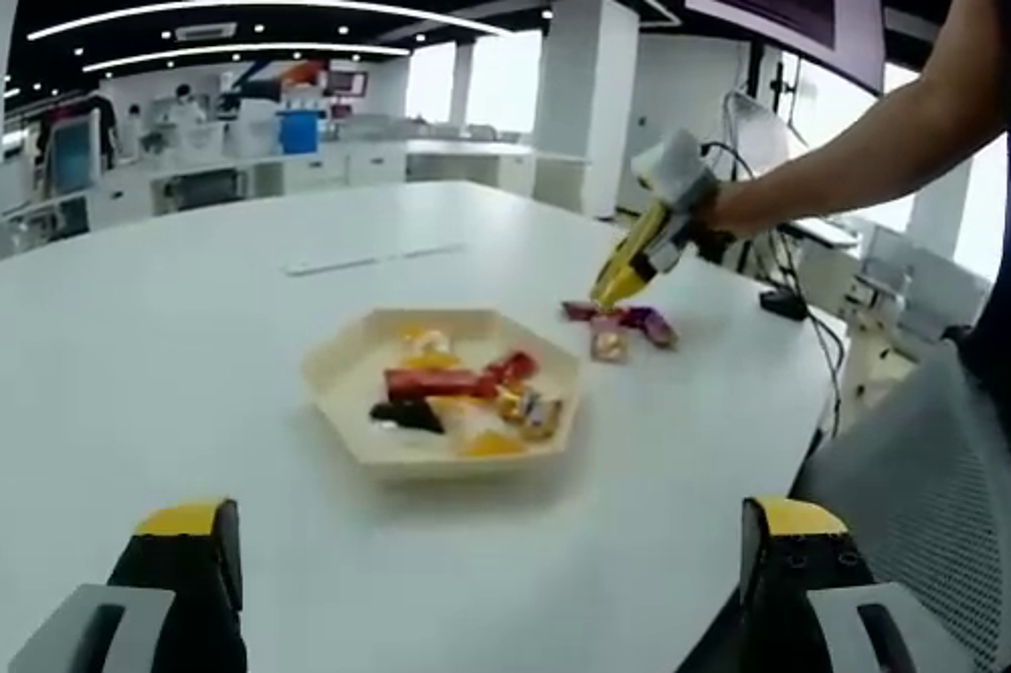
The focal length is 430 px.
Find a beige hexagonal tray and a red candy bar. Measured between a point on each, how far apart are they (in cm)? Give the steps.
Beige hexagonal tray: at (344, 366), depth ≈ 33.3 cm
Red candy bar: at (409, 385), depth ≈ 31.0 cm
Offset across the image ≈ 5.9 cm
Depth offset = 33.3 - 31.0 = 2.3 cm
Straight-line distance = √(offset across the image² + depth offset²) = √(5.9² + 2.3²) = 6.3 cm
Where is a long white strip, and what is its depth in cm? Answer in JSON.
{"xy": [233, 47], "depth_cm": 462.3}
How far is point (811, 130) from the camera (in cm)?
295.1
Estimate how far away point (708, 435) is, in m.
0.311
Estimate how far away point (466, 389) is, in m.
0.319
